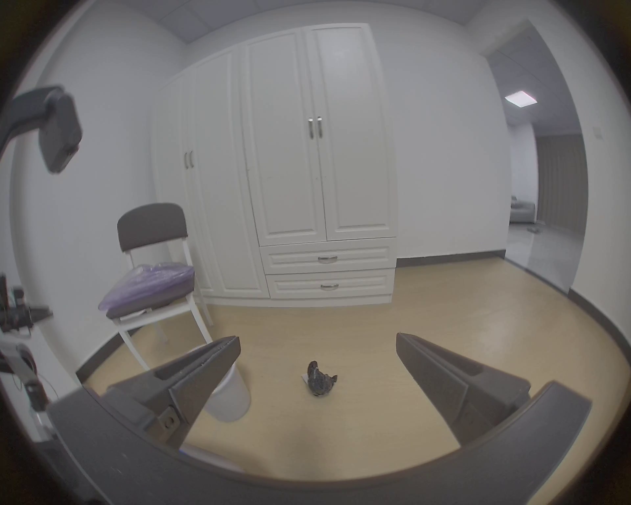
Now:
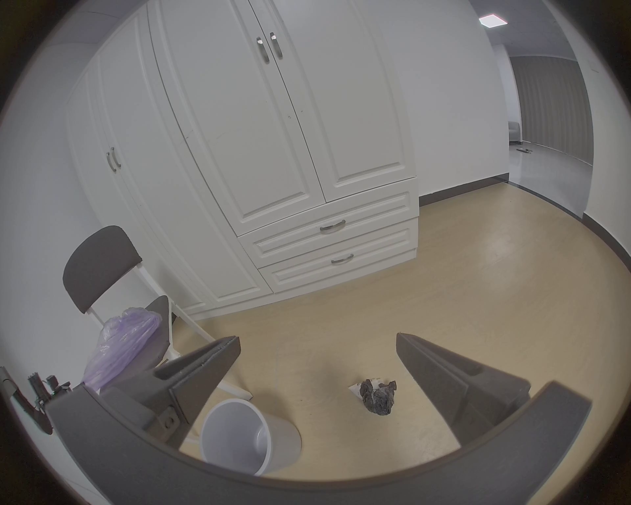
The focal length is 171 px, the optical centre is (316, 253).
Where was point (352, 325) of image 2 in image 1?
[321, 337]
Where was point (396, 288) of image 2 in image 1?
[365, 320]
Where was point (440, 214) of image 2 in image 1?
[426, 275]
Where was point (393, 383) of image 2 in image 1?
[335, 376]
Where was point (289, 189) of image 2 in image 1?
[304, 225]
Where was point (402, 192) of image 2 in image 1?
[384, 246]
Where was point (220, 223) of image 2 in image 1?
[251, 233]
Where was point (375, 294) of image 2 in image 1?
[348, 320]
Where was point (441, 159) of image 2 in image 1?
[437, 229]
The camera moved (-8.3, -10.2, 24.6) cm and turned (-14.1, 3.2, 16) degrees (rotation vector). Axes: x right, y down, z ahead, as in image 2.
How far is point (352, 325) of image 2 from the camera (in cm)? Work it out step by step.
In image 1: (321, 337)
Lens distortion: small
Without the rotation = (321, 337) rotated by (14.1, -3.2, -16) degrees = (327, 287)
Shift in y = 287 - 325 = -38 px
Pixels from centre = 287 - 253 = 34 px
Depth = (focal length * move down - pixels from centre * move ahead) / shift = (171 * (-10.2) - 34 * 24.6) / (-38) = (-1744.2 - 836.4) / (-38) = -2580.6 / (-38) = 67.9 cm
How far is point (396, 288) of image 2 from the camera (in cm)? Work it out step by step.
In image 1: (365, 320)
Lens distortion: small
Without the rotation = (365, 320) rotated by (14.1, -3.2, -16) degrees = (362, 261)
Shift in x = 362 - 396 = -34 px
Pixels from centre = 362 - 316 = 46 px
Depth = (focal length * move right - pixels from centre * move ahead) / shift = (171 * (-8.3) - 46 * 24.6) / (-34) = (-1419.3 - 1131.6) / (-34) = -2550.9 / (-34) = 75.0 cm
